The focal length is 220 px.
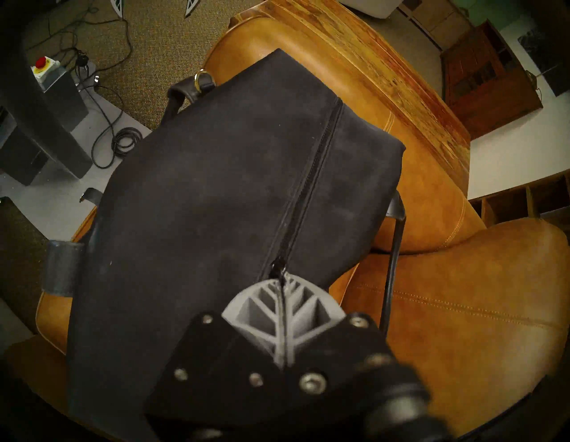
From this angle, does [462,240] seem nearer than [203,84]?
No

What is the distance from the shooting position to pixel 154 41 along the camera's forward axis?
3.115 feet

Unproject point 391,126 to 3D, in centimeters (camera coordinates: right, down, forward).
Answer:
(22.4, -18.2, 42.0)

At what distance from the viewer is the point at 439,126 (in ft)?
2.987

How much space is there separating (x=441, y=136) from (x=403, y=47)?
188.4 cm

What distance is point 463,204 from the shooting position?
483mm

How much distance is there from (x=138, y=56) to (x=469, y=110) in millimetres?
2565

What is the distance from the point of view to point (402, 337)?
367 mm

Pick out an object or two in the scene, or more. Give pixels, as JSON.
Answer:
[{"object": "zipper", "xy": [311, 184]}]

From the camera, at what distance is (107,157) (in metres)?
0.707

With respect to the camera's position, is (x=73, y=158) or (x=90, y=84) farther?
(x=90, y=84)

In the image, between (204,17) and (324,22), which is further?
(204,17)

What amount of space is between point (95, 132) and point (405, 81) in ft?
4.281

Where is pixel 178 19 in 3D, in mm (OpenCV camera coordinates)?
(-604, -1144, 1036)

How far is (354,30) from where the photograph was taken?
81.6 cm

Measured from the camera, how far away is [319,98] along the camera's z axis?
0.195 meters

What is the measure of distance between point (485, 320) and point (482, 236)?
0.748ft

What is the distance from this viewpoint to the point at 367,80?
74.8 cm
